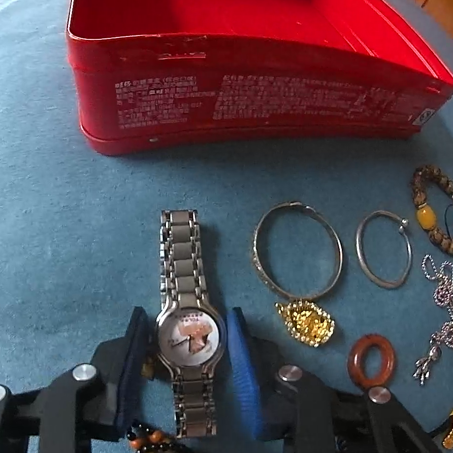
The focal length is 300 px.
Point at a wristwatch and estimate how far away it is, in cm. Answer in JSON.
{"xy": [190, 330], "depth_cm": 11.0}
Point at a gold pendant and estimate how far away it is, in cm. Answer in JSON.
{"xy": [307, 321], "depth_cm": 12.4}
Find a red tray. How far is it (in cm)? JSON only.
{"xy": [223, 68], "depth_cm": 10.3}
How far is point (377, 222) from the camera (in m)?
0.149
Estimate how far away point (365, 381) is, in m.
0.116
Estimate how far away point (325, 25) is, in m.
0.218
